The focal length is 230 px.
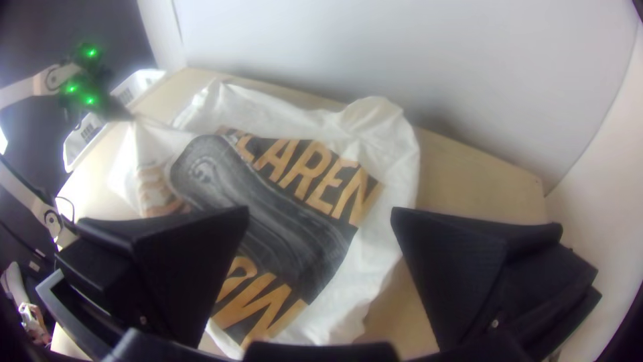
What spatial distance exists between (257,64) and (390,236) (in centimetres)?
81.6

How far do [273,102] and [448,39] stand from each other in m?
0.47

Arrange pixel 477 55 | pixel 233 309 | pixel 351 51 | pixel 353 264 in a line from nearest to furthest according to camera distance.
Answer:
1. pixel 233 309
2. pixel 353 264
3. pixel 477 55
4. pixel 351 51

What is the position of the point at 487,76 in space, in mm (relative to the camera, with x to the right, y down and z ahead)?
(435, -204, 466)

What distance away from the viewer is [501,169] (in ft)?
1.30

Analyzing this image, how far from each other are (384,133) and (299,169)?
18.1 cm

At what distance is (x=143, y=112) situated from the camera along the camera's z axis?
56.4 cm

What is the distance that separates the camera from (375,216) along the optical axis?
1.055 feet

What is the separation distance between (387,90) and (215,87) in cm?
50.8

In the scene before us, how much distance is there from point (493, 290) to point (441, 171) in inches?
16.10

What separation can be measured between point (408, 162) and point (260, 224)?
0.28 meters

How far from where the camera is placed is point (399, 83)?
0.63 meters

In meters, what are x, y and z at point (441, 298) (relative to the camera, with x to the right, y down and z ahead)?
(0.043, 0.052, 0.062)

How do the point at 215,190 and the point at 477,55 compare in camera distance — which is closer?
the point at 215,190

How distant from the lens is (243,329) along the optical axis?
20.7 centimetres

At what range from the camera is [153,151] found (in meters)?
0.39

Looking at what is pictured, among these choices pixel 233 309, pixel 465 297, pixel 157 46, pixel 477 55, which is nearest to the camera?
pixel 465 297

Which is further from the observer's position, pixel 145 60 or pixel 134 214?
pixel 145 60

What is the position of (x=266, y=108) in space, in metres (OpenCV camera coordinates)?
(-0.130, -0.106, 0.518)

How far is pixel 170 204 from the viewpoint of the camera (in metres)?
0.33

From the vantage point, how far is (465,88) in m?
0.53

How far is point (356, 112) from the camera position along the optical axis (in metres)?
0.47

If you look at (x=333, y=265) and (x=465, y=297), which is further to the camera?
(x=333, y=265)
